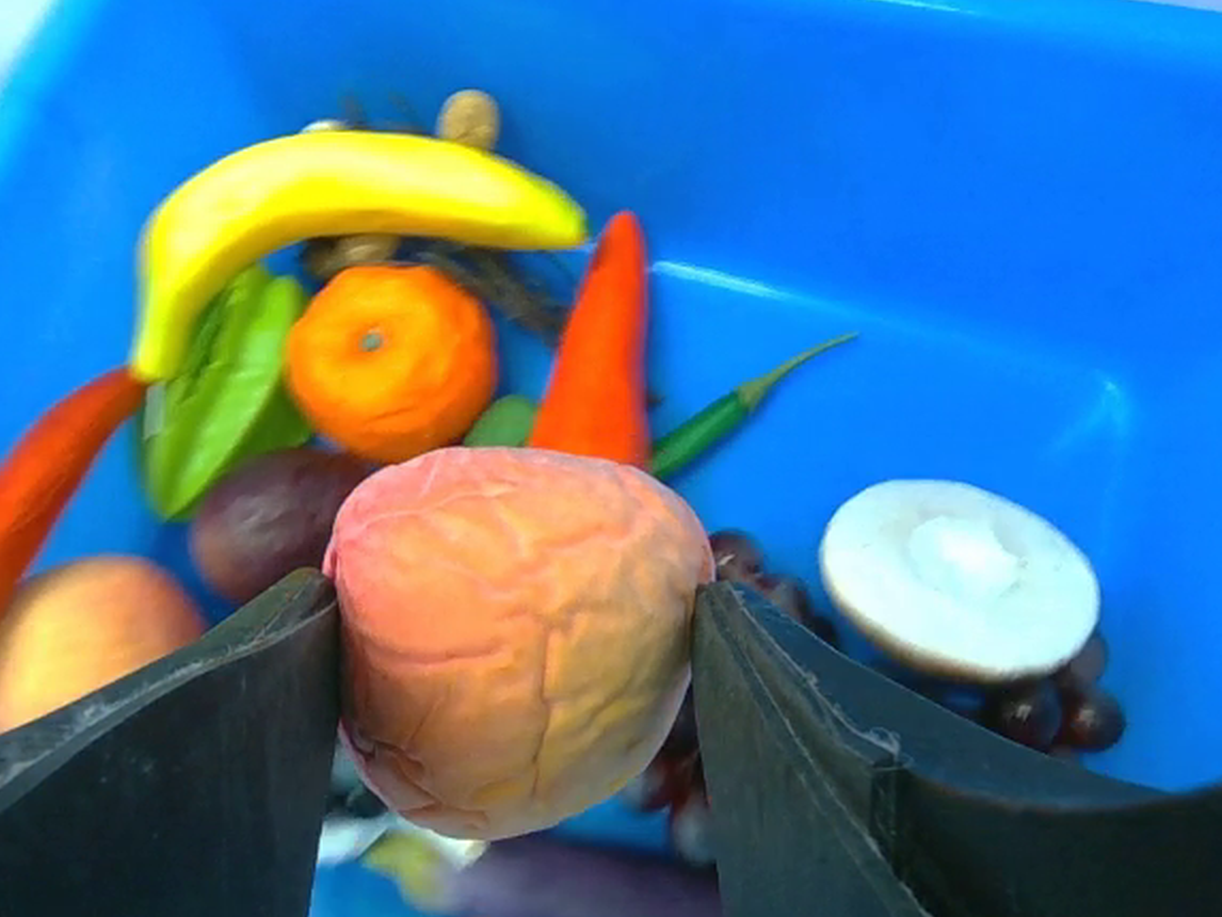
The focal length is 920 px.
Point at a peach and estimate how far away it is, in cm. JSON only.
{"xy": [519, 557], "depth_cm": 12.0}
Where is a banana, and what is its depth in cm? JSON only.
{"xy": [331, 180], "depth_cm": 30.3}
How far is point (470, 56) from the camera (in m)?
0.302
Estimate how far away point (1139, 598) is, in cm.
27.9
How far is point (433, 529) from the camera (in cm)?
12.4
